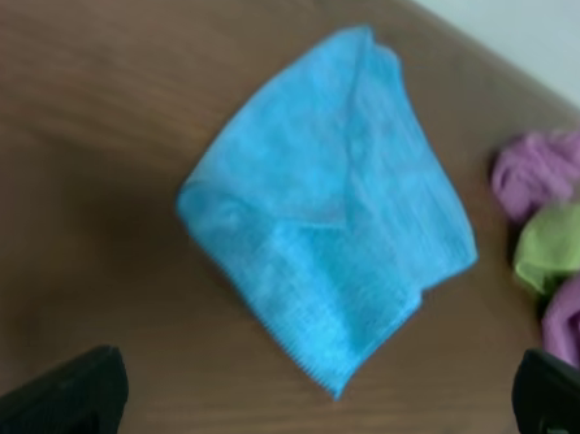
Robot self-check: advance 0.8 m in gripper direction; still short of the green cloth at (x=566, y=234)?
no
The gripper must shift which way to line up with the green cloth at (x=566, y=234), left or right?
right
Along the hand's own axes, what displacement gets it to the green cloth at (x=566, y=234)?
right: 0.269 m; down: 0.140 m; forward: 0.329 m
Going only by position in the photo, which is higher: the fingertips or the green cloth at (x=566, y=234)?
the green cloth at (x=566, y=234)
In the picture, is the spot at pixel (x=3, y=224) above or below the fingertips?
above
